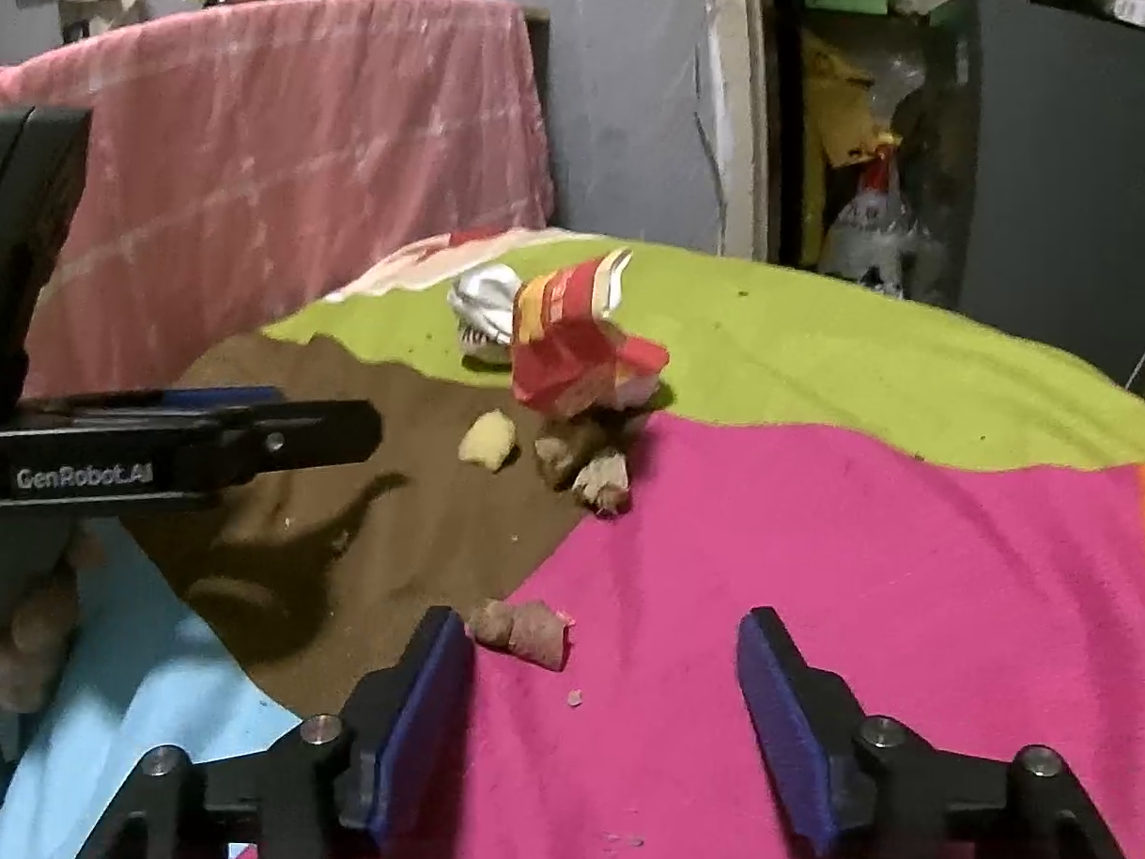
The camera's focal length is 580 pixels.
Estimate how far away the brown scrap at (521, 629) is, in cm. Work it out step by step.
True span ≈ 1.3 cm
Edges: (512, 655), (531, 601)
Span in pixels = √((531 - 512)² + (655 - 601)²) = 57 px
Distance from the camera = focal length × true span / span in pixels = 580 × 1.3 / 57 = 13.2 cm
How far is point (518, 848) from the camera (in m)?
0.089
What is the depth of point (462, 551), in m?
0.156
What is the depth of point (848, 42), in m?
1.225
